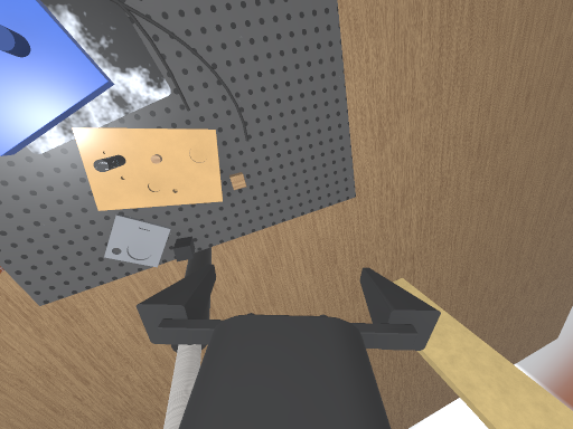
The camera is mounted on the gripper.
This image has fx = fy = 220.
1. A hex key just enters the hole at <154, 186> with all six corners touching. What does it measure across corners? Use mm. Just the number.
21
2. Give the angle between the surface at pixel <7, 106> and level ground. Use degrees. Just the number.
0
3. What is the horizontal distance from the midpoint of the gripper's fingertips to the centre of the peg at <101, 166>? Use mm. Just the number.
203
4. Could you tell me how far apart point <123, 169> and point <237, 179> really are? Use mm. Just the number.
193
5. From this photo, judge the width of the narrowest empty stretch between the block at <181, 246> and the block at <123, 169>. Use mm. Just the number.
83
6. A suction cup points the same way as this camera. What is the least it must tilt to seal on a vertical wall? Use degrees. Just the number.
63
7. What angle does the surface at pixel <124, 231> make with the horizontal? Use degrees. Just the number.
0
